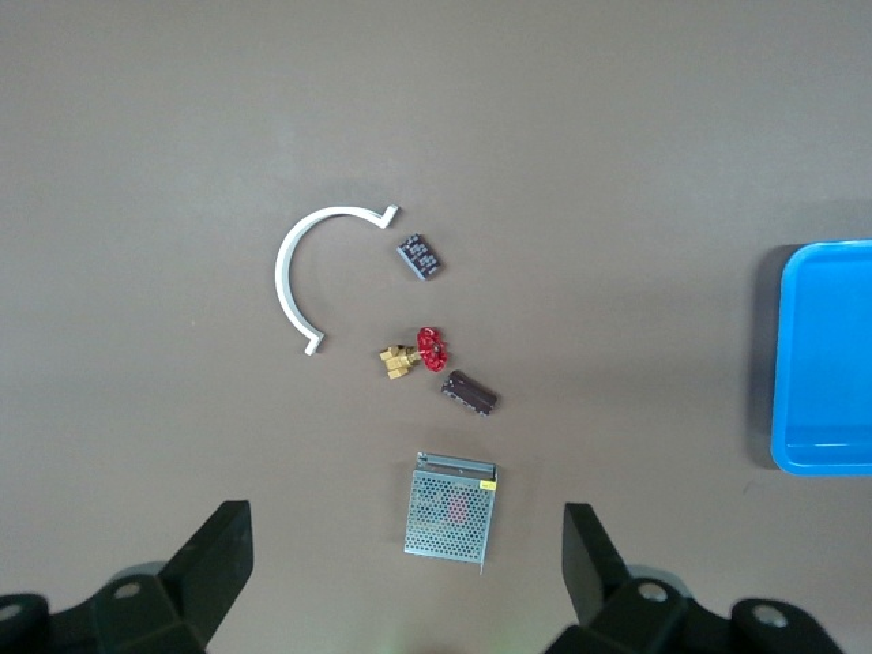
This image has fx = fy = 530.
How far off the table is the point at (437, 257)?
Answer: Its height is 0 millimeters.
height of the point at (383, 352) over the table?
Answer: Its height is 20 millimeters.
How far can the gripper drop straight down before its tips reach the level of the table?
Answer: I'd estimate 468 millimeters.
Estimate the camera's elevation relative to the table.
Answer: The camera is at 618 millimeters.
